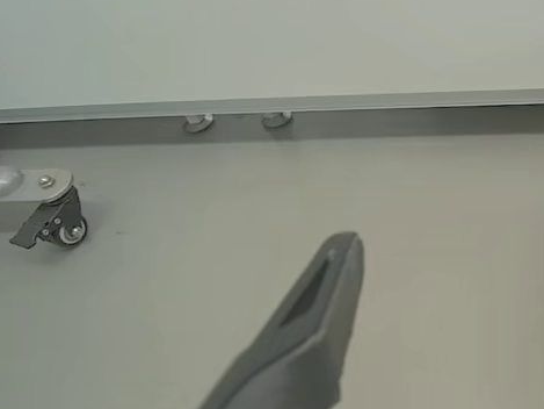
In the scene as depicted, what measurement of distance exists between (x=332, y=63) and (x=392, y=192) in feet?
0.498

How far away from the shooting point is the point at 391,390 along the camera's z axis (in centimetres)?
47.0

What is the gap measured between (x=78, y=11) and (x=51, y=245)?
25.7 cm

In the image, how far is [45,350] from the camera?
0.626 meters

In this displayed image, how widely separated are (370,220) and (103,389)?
0.289m

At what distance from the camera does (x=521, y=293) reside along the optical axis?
485mm

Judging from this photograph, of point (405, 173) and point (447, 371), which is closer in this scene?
point (447, 371)

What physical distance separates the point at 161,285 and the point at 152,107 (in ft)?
0.706

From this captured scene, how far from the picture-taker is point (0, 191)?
688 millimetres

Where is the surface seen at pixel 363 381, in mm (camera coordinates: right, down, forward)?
(76, 152, 486)

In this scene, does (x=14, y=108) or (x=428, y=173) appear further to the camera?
(x=14, y=108)

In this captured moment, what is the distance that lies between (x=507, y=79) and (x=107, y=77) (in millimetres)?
442

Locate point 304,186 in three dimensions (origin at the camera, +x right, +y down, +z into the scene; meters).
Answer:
(0.038, -0.020, 0.673)

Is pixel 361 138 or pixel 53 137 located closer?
pixel 361 138

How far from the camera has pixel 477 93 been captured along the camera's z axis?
580 millimetres

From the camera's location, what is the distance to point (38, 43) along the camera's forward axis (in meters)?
0.699

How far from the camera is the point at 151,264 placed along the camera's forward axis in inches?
25.98

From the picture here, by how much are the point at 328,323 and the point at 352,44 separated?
0.532 meters

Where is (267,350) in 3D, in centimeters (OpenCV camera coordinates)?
(0.0, 2.1, 8.7)

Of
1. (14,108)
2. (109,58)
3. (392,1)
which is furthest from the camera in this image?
(14,108)

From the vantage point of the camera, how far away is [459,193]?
0.592 m

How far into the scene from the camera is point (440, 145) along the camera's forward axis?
2.132ft

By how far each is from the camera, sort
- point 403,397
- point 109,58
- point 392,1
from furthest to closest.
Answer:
1. point 109,58
2. point 392,1
3. point 403,397
